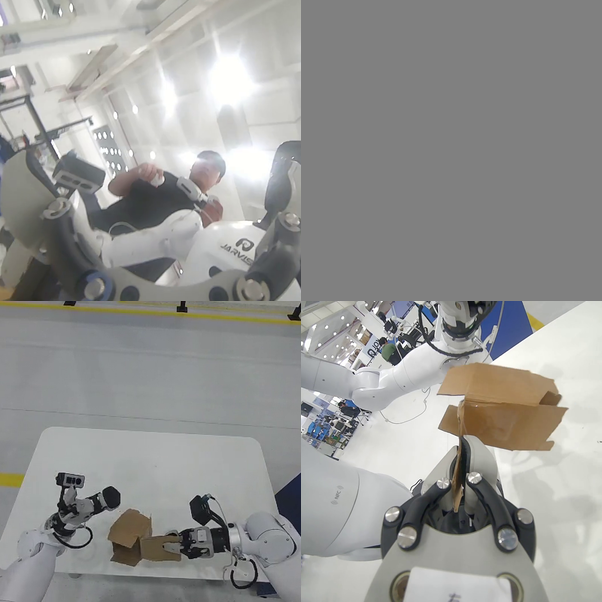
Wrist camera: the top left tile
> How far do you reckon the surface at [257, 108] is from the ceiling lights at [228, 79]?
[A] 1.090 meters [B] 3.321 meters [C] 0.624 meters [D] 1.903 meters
A
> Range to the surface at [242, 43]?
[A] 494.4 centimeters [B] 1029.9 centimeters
A
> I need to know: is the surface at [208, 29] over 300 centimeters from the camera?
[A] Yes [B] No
A
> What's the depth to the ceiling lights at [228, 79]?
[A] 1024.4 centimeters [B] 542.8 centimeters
B
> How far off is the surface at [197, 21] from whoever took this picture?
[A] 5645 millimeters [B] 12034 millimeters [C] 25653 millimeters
A
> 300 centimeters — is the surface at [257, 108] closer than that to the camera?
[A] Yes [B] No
B
